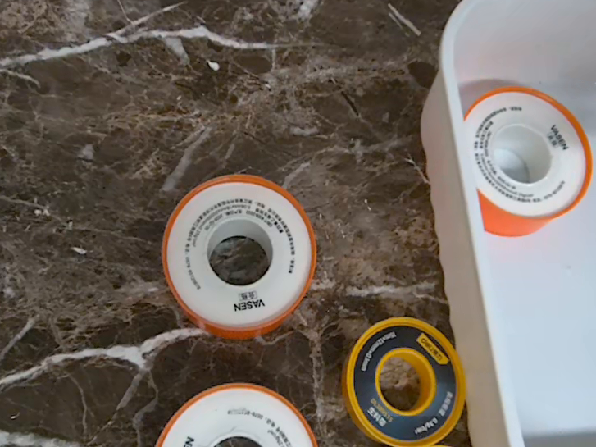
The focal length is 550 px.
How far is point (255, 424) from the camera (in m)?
0.237
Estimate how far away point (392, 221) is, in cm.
29.6
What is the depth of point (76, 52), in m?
0.303
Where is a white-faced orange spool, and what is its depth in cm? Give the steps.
Location: (528, 137)
Edge pixels: (520, 88), (543, 226)
Span in the image = √((543 - 520)² + (226 - 88)²) = 140 px
Real span ≈ 7.2 cm
Distance from the camera = focal length × real span / span in the image = 550 × 7.2 / 140 = 28.3 cm
